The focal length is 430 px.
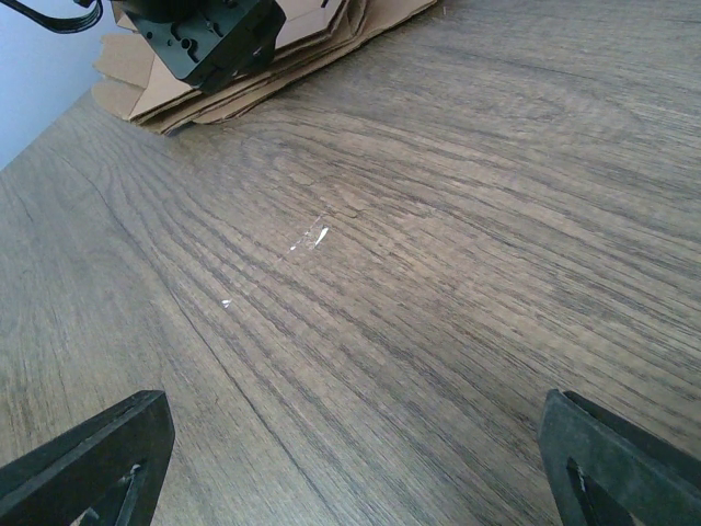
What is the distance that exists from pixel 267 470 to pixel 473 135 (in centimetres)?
18.5

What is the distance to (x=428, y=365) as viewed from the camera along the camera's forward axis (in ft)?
0.546

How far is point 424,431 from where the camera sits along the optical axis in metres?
0.154

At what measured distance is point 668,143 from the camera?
0.561 ft

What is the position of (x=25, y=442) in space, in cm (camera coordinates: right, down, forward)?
(-18.7, 10.4, 24.6)

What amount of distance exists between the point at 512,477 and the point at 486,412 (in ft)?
0.070

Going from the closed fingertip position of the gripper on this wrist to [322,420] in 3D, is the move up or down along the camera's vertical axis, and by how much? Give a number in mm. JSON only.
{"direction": "down", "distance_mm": 30}

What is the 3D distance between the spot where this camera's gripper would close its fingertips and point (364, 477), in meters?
0.074

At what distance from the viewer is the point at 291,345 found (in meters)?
0.199

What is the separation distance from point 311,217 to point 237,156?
4.11 inches

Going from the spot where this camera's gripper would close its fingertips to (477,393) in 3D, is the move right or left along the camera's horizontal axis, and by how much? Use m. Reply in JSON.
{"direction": "right", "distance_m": 0.045}

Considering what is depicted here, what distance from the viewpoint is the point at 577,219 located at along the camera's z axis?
0.171 meters

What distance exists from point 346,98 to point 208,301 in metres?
0.160

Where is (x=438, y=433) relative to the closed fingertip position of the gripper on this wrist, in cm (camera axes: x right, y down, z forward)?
(3.1, 2.6, 5.7)

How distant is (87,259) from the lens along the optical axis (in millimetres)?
324

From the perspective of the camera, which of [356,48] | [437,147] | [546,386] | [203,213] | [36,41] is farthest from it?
[36,41]

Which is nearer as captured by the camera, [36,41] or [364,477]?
[364,477]

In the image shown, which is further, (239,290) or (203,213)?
(203,213)

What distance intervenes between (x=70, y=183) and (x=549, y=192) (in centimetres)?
43.0

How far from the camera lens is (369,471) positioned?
0.155 m

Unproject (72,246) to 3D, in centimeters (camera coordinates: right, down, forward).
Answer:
(-22.5, -1.4, 34.5)

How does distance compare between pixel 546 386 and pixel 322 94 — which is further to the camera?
pixel 322 94

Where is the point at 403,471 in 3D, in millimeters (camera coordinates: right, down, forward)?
(20, 74, 150)

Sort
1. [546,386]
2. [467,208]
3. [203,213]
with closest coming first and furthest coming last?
[546,386], [467,208], [203,213]

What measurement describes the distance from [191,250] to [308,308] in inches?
4.25

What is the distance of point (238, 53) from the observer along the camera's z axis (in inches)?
9.54

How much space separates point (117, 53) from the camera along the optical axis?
14.38 inches
